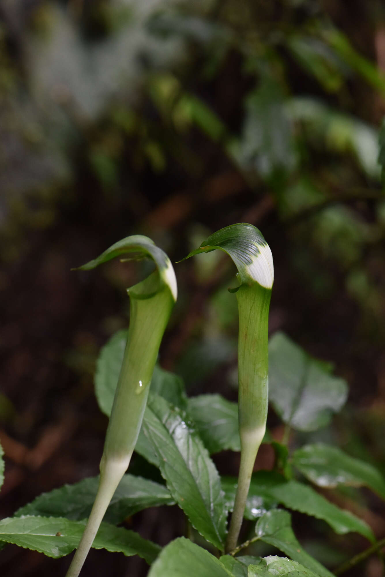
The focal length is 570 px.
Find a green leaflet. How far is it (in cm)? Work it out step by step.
Pixel: (86, 495)
Edge pixels: (16, 511), (169, 492)
Size in pixels = sqrt((169 - 16)^2 + (511 - 492)^2) = 154 px
Real size: about 7.0 cm
Depth = focal length * real size / size in pixels = 570 * 7.0 / 154 = 25.9 cm
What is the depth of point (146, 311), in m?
0.195
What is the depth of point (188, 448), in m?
0.250
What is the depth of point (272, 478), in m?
0.280
